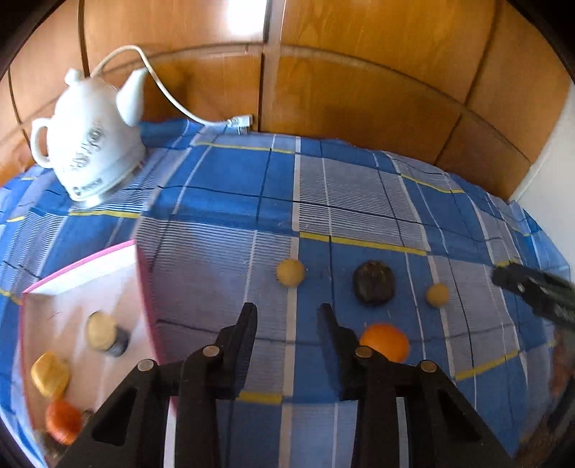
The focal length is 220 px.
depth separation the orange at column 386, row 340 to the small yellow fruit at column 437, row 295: 4.6 cm
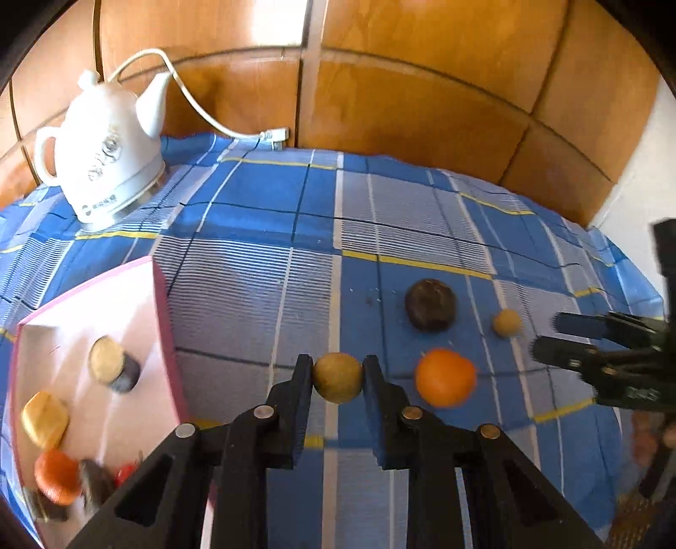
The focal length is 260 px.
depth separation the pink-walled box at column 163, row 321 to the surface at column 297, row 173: 15.2 cm
